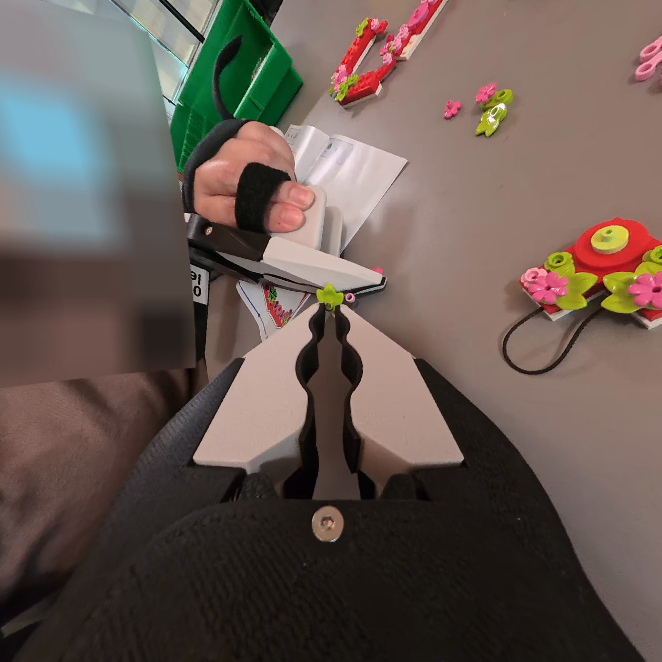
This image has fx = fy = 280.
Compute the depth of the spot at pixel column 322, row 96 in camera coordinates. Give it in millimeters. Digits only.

310

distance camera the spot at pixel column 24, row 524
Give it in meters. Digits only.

0.21

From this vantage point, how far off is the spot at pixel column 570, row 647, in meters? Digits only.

0.04

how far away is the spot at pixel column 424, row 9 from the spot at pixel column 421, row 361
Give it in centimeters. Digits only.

27

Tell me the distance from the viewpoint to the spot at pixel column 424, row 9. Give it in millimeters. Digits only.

201

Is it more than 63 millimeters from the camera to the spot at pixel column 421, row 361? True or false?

True.

